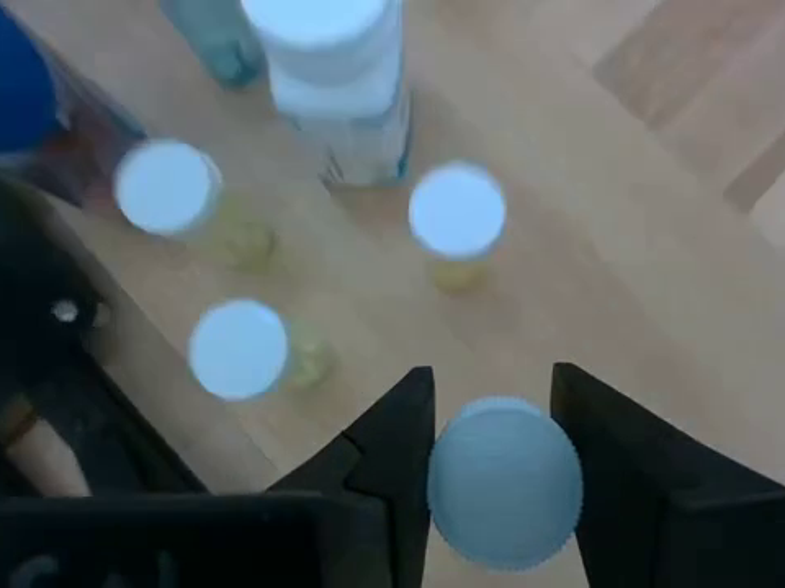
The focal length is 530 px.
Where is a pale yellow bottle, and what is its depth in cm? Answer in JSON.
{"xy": [179, 204], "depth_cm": 14.4}
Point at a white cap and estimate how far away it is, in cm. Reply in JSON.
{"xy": [241, 340], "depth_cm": 13.9}
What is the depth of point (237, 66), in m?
0.21
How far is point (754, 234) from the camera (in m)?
0.21
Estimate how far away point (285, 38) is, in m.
0.13
